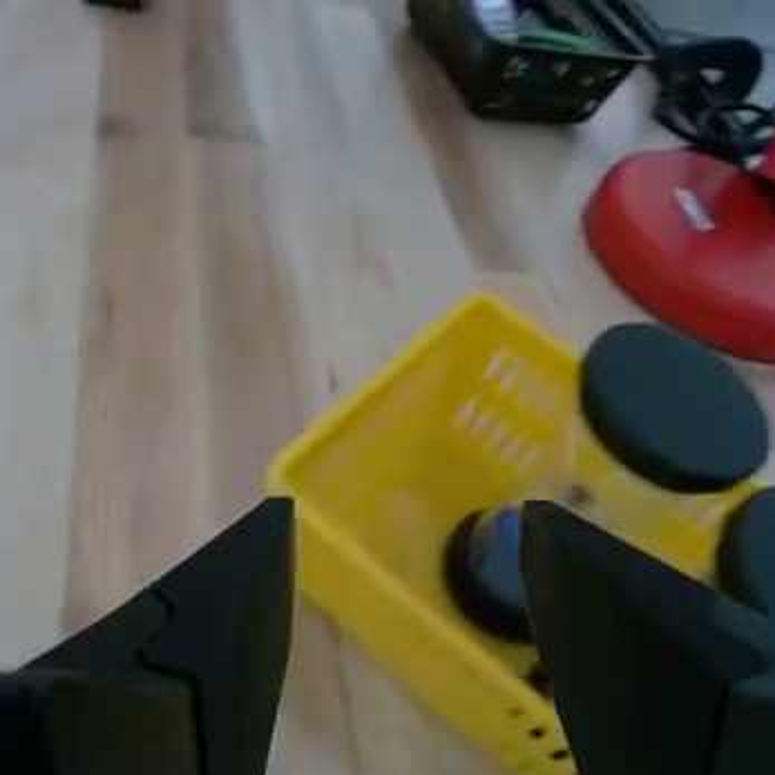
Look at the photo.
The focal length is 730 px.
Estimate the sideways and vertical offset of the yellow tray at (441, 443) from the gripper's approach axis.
It's 26 millimetres to the right and 51 millimetres down in the gripper's frame.
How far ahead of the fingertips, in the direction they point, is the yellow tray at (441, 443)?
Something like 151 millimetres.
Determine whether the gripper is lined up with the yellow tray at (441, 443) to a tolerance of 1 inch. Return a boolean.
False
